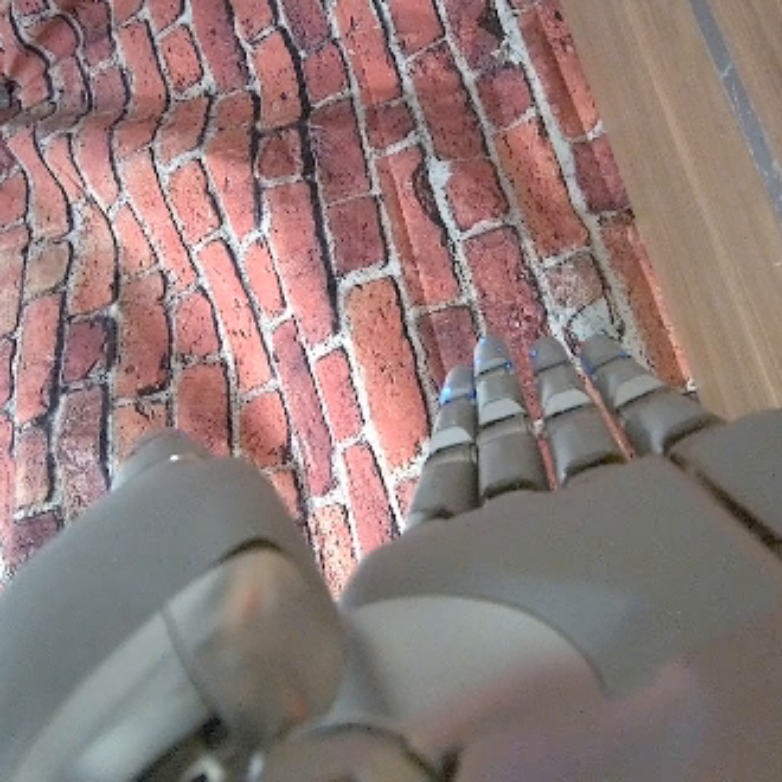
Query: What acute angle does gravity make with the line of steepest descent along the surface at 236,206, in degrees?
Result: 14
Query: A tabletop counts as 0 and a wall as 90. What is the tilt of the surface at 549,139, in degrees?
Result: 85
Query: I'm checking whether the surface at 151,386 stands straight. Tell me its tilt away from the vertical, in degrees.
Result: 24
